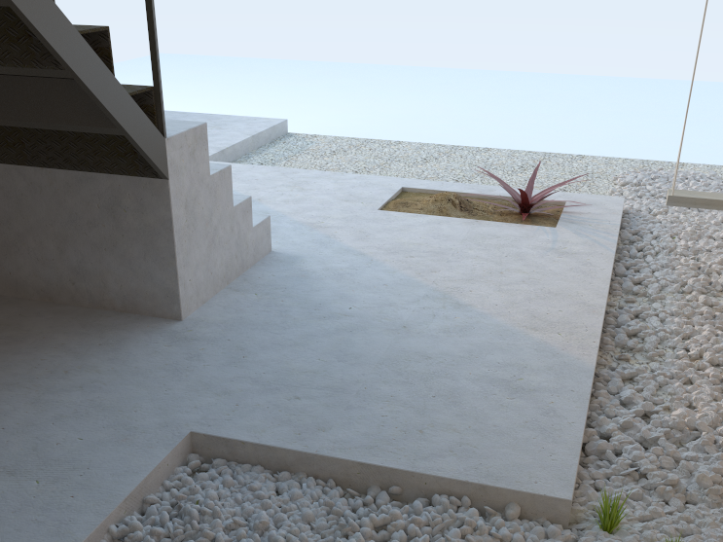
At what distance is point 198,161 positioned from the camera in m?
3.53

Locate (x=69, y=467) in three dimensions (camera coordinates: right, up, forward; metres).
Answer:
(-0.86, -0.58, 2.49)

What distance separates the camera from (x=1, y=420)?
2739mm

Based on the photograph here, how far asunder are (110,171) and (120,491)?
1442 millimetres

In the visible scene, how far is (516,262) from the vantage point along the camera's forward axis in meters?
4.23

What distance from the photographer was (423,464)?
2.52 m

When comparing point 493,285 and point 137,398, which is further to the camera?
point 493,285

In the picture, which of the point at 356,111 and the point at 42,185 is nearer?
the point at 42,185

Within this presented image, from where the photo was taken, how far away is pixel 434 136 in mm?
10782

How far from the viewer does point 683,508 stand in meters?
2.47

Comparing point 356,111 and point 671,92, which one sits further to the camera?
point 671,92

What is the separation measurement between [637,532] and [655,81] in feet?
46.6

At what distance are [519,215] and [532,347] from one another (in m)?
1.89

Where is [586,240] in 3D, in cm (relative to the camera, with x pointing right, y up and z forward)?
(118, 15, 456)

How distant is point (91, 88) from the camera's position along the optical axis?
281 centimetres

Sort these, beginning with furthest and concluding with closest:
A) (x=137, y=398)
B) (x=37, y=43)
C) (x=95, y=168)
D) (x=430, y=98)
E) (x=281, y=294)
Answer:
(x=430, y=98), (x=281, y=294), (x=95, y=168), (x=137, y=398), (x=37, y=43)

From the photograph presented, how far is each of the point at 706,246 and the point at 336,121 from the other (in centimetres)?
748

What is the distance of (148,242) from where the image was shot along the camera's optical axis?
135 inches

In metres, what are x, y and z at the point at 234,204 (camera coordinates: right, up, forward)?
(-0.57, 0.29, 3.92)

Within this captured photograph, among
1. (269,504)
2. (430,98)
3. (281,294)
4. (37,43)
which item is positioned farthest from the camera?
(430,98)

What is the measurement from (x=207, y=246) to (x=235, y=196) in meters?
0.45

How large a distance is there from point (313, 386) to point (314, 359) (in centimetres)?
22

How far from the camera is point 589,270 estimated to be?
163 inches
